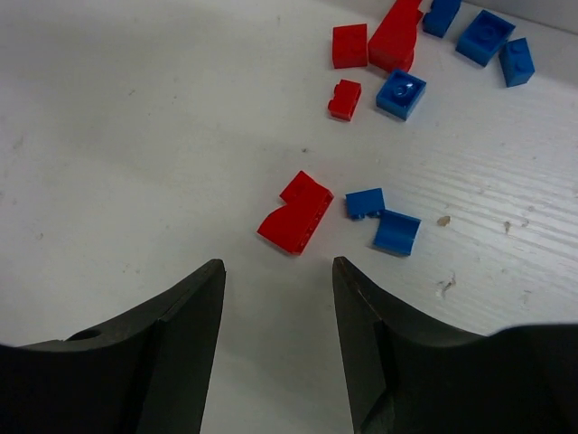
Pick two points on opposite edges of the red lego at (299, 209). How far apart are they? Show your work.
True size ≈ 3.2 cm
Opposite edges: (277, 244), (316, 183)
Apparent size = √((316 - 277)² + (244 - 183)²) = 72 px
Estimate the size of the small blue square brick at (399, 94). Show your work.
True size ≈ 1.8 cm
Opposite edges: (391, 112), (409, 74)
Apparent size = √((409 - 391)² + (112 - 74)²) = 42 px
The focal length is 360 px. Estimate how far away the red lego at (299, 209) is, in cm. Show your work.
Depth = focal length × true size / apparent size = 360 × 3.2 / 72 = 16.0 cm
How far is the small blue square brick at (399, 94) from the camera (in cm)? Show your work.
Depth = focal length × true size / apparent size = 360 × 1.8 / 42 = 15.4 cm
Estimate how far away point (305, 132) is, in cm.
17.2
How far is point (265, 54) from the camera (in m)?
0.183
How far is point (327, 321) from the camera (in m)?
0.159
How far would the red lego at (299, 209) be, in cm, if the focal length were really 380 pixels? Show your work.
Depth = focal length × true size / apparent size = 380 × 3.2 / 72 = 16.9 cm
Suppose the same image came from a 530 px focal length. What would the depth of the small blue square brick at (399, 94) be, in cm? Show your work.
Depth = focal length × true size / apparent size = 530 × 1.8 / 42 = 22.7 cm
